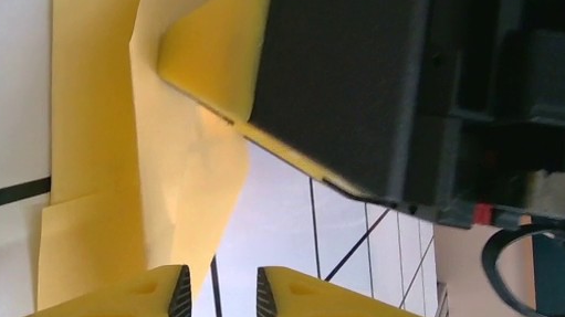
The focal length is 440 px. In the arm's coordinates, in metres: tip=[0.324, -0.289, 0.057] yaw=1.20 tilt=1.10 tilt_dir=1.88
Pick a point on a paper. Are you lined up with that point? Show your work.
Paper: pixel (143, 201)
Where the gripper would land if it went straight down: (82, 263)
Error right in the image ≈ 0.021 m
Error up in the image ≈ 0.016 m
Image right, in the arm's axes = (cos(yaw), sin(yaw)) = (cos(1.20), sin(1.20)) = (0.362, 0.932)
Image up, in the arm's axes = (-sin(yaw), cos(yaw)) = (-0.932, 0.362)
Move = error right · image right + error up · image up = 0.021 · (0.362, 0.932) + 0.016 · (-0.932, 0.362) = (-0.007, 0.025) m
Target = tip + move = (0.324, -0.289) + (-0.007, 0.025) = (0.317, -0.264) m
Distance to move = √((-0.007)² + 0.025²) = 0.026 m
Lined up (within 0.02 m)? 0.026 ≥ 0.02, so no
